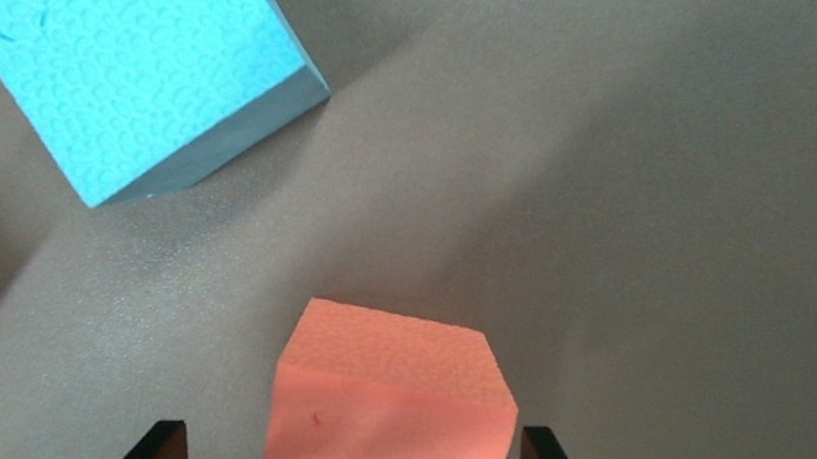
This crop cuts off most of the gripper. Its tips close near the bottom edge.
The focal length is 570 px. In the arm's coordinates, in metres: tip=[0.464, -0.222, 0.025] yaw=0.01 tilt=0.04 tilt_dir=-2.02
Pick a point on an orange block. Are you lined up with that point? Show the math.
Orange block: at (393, 417)
Going straight down, the gripper lands at: (354, 454)
Gap right in the picture ≈ 0.012 m
Gap up in the picture ≈ 0.023 m
Picture right, in the arm's axes = (cos(yaw), sin(yaw)) = (cos(0.01), sin(0.01)) = (1.000, 0.010)
Picture up, in the arm's axes = (-sin(yaw), cos(yaw)) = (-0.010, 1.000)
Move = gap right × picture right + gap up × picture up = 0.012 × (1.000, 0.010) + 0.023 × (-0.010, 1.000) = (0.012, 0.023) m
New position = tip + move = (0.464, -0.222) + (0.012, 0.023) = (0.476, -0.199) m
Distance to move = √(0.012² + 0.023²) = 0.026 m
Lined up (within 0.02 m)? 0.026 ≥ 0.02, so no
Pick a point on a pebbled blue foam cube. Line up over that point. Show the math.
Pebbled blue foam cube: at (114, 3)
Going straight down, the gripper lands at: (354, 454)
Gap right in the picture ≈ -0.046 m
Gap up in the picture ≈ 0.117 m
Picture right, in the arm's axes = (cos(yaw), sin(yaw)) = (cos(0.01), sin(0.01)) = (1.000, 0.010)
Picture up, in the arm's axes = (-sin(yaw), cos(yaw)) = (-0.010, 1.000)
Move = gap right × picture right + gap up × picture up = -0.046 × (1.000, 0.010) + 0.117 × (-0.010, 1.000) = (-0.047, 0.117) m
New position = tip + move = (0.464, -0.222) + (-0.047, 0.117) = (0.417, -0.105) m
Distance to move = √((-0.047)² + 0.117²) = 0.126 m
Lined up already (within 0.02 m)? 0.126 ≥ 0.02, so no
